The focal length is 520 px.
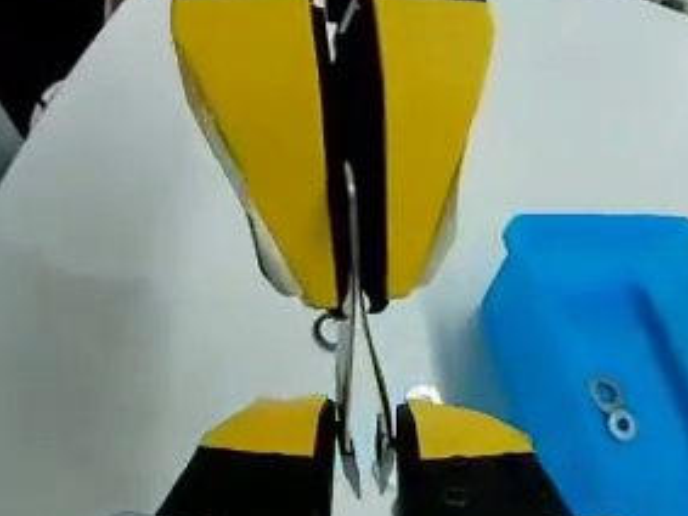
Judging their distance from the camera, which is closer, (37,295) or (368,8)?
(368,8)

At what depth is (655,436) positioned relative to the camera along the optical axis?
199 mm

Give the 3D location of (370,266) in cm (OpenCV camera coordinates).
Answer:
(0.4, 0.1, 7.8)

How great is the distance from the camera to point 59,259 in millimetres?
213

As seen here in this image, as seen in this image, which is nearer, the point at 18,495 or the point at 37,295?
the point at 18,495

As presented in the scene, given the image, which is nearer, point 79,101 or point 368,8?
point 368,8

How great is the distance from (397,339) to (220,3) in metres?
0.176

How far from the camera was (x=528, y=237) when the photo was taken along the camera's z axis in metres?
0.205

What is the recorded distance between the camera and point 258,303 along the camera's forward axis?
0.726ft

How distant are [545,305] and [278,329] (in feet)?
0.353

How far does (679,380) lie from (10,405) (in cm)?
30.2

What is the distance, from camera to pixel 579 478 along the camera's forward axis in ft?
0.502

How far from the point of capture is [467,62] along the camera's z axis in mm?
74

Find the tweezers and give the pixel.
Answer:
(346, 366)

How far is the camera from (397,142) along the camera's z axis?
7.3 cm

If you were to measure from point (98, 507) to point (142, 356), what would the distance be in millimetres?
65

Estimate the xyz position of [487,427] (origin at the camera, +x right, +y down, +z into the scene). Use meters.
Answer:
(0.027, 0.033, 0.093)

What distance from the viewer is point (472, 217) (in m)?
0.278
